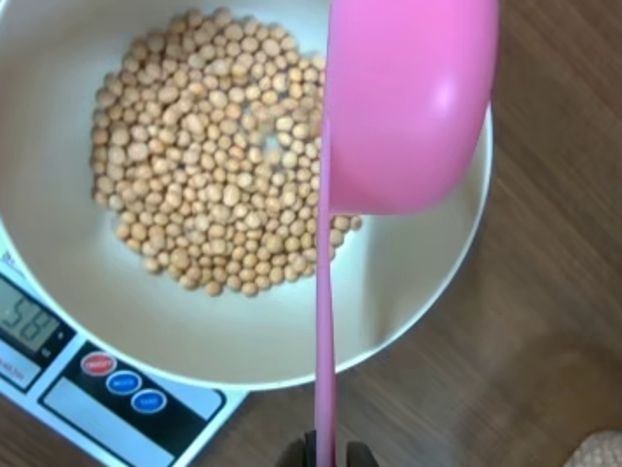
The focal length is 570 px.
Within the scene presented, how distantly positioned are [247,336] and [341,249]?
0.061m

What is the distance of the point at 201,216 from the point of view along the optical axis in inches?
9.21

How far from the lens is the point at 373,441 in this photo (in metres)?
0.302

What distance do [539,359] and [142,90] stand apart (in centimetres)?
25.5

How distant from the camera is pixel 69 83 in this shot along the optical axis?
215mm

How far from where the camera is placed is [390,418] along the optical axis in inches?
11.97

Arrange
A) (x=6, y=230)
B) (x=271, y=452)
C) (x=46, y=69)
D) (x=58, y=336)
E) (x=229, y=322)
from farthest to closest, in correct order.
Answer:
(x=271, y=452)
(x=58, y=336)
(x=229, y=322)
(x=46, y=69)
(x=6, y=230)

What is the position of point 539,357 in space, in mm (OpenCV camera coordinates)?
(133, 72, 322)

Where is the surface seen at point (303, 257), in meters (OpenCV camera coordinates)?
(-0.003, 0.011, 0.248)

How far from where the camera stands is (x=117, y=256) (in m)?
0.230

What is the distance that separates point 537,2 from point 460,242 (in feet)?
0.635

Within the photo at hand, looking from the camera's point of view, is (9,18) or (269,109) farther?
(269,109)

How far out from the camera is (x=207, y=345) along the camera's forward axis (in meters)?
0.209

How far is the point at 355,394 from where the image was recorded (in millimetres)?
300

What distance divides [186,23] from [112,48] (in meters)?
0.030

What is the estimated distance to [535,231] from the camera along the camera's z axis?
12.64 inches

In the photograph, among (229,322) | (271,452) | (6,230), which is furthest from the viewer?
(271,452)

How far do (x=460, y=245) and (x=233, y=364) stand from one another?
3.60 inches

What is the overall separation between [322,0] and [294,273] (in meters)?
0.112

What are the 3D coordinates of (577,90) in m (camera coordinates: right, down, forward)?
(0.155, -0.083, 0.327)

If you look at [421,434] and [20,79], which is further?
[421,434]

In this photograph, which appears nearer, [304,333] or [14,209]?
[14,209]

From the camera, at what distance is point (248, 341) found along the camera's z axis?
218 millimetres
